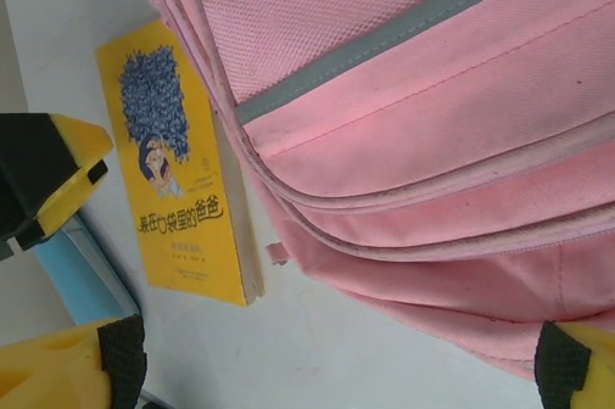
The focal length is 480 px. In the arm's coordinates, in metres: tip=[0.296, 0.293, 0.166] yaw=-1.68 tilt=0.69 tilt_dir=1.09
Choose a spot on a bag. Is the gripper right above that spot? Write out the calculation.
Bag: pixel (464, 76)
Going straight down, the gripper lands at: (502, 222)
Offset right in the image ≈ -0.014 m
Offset up in the image ≈ 0.049 m
Image right, in the arm's axes = (cos(yaw), sin(yaw)) = (cos(-1.68), sin(-1.68)) = (-0.109, -0.994)
Image up, in the arm's axes = (-sin(yaw), cos(yaw)) = (0.994, -0.109)
Move = offset right · image right + offset up · image up = -0.014 · (-0.109, -0.994) + 0.049 · (0.994, -0.109) = (0.050, 0.009) m
Target = tip + move = (0.296, 0.293) + (0.050, 0.009) = (0.346, 0.302) m
Distance to move = √(0.050² + 0.009²) = 0.051 m
Lined up (within 0.02 m)? 0.051 ≥ 0.02, so no
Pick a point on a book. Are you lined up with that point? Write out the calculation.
Book: pixel (178, 160)
Going straight down, the gripper lands at: (502, 222)
Offset right in the image ≈ -0.257 m
Offset up in the image ≈ -0.020 m (measured parallel to the ground, though from here the point appears above the landing spot)
Image right, in the arm's axes = (cos(yaw), sin(yaw)) = (cos(-1.68), sin(-1.68)) = (-0.109, -0.994)
Image up, in the arm's axes = (-sin(yaw), cos(yaw)) = (0.994, -0.109)
Move = offset right · image right + offset up · image up = -0.257 · (-0.109, -0.994) + (-0.020) · (0.994, -0.109) = (0.008, 0.258) m
Target = tip + move = (0.296, 0.293) + (0.008, 0.258) = (0.304, 0.551) m
Distance to move = √(0.008² + 0.258²) = 0.258 m
Lined up (within 0.02 m)? 0.258 ≥ 0.02, so no
